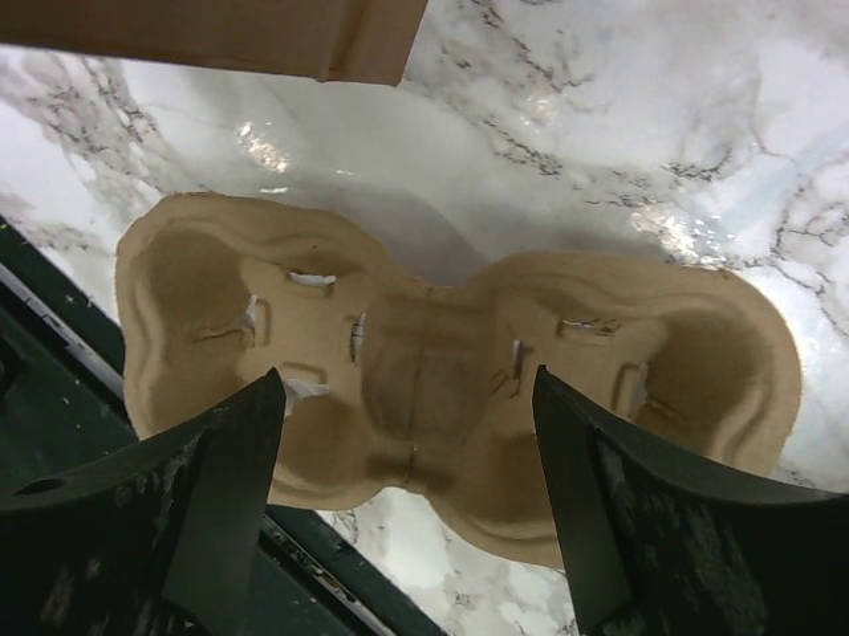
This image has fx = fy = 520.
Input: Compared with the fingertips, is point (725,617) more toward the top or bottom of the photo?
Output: Point (725,617) is nearer the bottom of the photo than the fingertips.
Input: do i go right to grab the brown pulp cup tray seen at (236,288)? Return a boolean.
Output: False
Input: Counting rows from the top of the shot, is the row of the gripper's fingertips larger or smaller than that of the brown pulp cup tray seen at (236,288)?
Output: The row number is larger for the gripper's fingertips.
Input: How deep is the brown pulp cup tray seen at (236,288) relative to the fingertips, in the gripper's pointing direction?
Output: 58 millimeters in the pointing direction.
